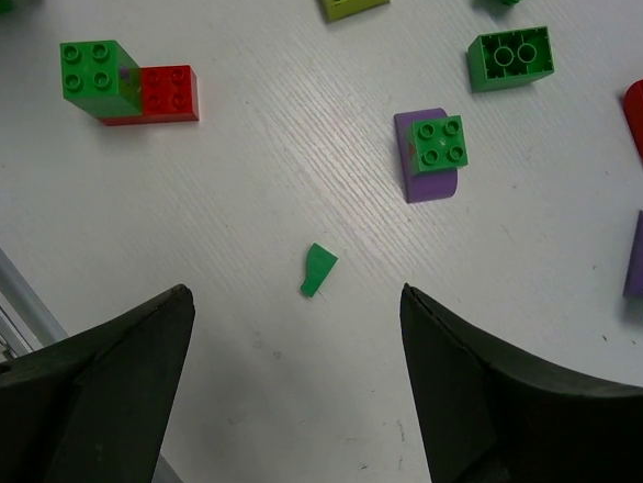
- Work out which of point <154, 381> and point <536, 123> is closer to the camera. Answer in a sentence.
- Point <154, 381> is nearer.
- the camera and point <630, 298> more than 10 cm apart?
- yep
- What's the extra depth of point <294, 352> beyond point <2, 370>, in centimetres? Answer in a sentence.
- My estimate is 22.3 cm.
